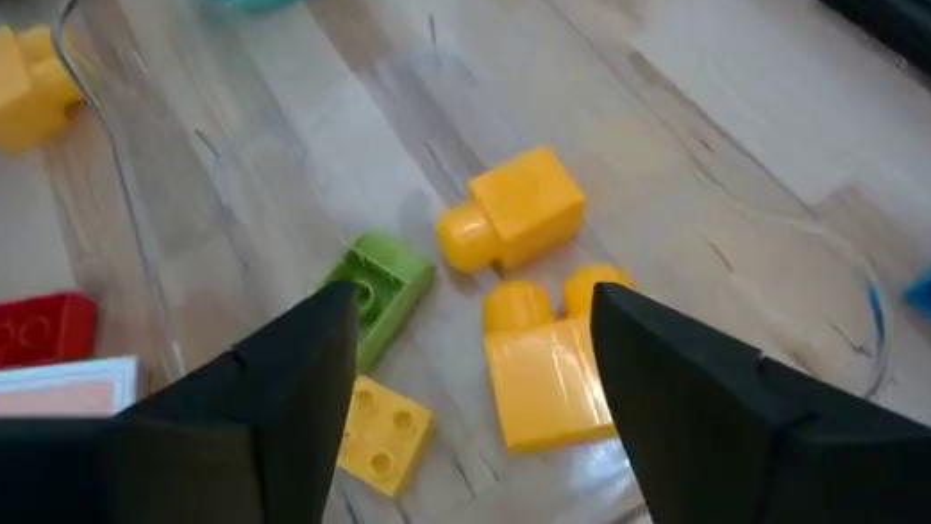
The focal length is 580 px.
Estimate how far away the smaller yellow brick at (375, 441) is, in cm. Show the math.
Real size ≈ 3.1 cm
Edges: (359, 475), (399, 395)
Size in the image = √((399 − 359)² + (475 − 395)²) = 89 px
Depth = focal length × real size / size in the image = 580 × 3.1 / 89 = 20.2 cm
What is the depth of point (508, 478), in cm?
21.9
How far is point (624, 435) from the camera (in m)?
0.093
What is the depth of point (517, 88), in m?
0.305
